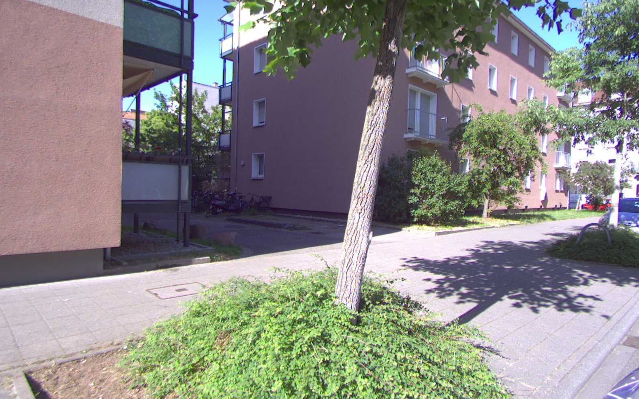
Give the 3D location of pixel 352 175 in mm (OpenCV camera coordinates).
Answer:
(1377, -976, 16722)

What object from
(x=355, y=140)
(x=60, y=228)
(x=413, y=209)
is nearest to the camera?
(x=60, y=228)

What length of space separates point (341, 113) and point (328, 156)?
6.17 ft

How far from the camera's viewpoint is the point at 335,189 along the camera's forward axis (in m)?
17.4

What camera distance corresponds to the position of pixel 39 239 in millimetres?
5293

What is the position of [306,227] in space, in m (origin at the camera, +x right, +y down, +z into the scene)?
(-0.49, 0.93, 13.93)

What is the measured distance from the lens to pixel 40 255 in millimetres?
5459

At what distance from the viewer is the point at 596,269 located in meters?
8.33

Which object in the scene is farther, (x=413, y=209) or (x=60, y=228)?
(x=413, y=209)

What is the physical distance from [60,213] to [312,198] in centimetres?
1337

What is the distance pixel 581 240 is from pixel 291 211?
12.4 metres

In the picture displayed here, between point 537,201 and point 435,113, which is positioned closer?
point 435,113

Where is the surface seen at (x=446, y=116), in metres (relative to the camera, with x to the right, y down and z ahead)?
(6.27, -3.97, 20.15)

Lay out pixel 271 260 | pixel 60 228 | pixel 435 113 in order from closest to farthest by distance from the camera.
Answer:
pixel 60 228
pixel 271 260
pixel 435 113

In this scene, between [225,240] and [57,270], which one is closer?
[57,270]

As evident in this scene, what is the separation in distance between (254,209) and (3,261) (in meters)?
15.9

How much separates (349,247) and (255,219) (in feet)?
26.2

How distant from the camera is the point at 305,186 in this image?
1876 centimetres

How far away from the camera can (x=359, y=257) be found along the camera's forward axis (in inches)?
333

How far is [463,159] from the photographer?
22.4 meters

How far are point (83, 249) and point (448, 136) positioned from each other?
59.5 ft

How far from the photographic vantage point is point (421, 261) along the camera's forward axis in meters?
8.44

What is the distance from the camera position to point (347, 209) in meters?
16.9
